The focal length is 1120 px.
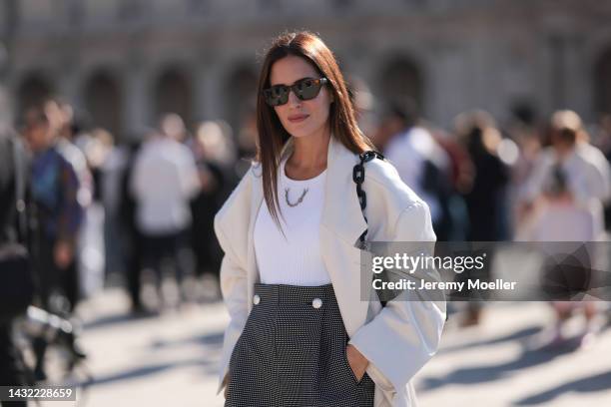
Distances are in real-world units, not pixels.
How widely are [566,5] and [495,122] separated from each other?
4400 millimetres

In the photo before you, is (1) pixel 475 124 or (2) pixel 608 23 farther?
(2) pixel 608 23

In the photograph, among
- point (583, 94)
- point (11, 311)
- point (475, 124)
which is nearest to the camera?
point (11, 311)

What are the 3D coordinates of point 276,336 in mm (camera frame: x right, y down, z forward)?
(-90, 409, 3439)

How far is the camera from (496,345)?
366 inches

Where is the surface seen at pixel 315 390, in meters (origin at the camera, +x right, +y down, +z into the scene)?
(0.03, 0.56, 3.37)

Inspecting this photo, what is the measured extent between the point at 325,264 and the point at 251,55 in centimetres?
3813

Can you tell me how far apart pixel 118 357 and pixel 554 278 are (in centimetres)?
373

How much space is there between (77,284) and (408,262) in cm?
620

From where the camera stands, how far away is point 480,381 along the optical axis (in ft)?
25.1

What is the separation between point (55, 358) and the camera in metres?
9.12

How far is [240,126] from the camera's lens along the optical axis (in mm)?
42938

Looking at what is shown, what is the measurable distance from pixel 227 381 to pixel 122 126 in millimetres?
41671

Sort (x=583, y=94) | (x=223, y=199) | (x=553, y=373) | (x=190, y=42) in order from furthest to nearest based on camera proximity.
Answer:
(x=190, y=42) → (x=583, y=94) → (x=223, y=199) → (x=553, y=373)

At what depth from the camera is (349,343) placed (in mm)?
3357

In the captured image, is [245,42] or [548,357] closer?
[548,357]

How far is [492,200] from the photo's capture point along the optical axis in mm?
11234

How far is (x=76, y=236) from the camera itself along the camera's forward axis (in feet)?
27.4

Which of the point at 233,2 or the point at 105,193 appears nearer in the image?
the point at 105,193

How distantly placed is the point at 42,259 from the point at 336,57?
5.14 metres

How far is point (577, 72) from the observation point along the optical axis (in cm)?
3556

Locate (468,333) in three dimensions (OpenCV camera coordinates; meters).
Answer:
(1.46, 1.17, 10.02)

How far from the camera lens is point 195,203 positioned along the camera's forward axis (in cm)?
1375
